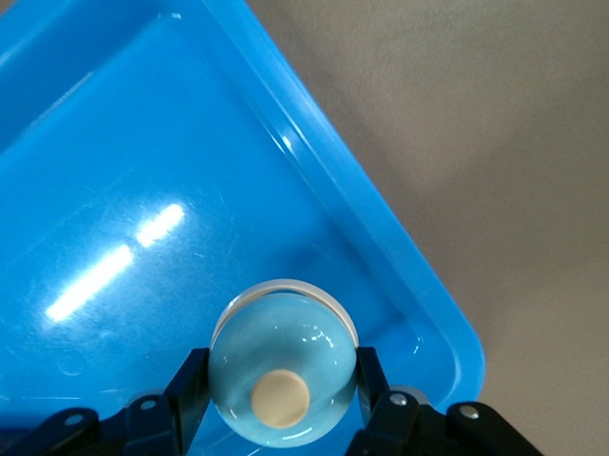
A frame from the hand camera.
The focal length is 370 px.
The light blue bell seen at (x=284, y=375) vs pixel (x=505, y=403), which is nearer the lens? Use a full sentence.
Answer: Looking at the light blue bell seen at (x=284, y=375) and pixel (x=505, y=403), what sits nearer the lens is the light blue bell seen at (x=284, y=375).
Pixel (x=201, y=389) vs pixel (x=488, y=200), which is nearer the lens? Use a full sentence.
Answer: Looking at pixel (x=201, y=389) and pixel (x=488, y=200), what sits nearer the lens is pixel (x=201, y=389).
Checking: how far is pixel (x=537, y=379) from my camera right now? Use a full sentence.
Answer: Pixel (x=537, y=379) appears at a camera distance of 21 cm.
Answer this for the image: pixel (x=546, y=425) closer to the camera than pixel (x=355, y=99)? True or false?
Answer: false
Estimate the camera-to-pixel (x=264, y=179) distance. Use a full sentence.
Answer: The camera sees pixel (x=264, y=179) at a depth of 19 cm.
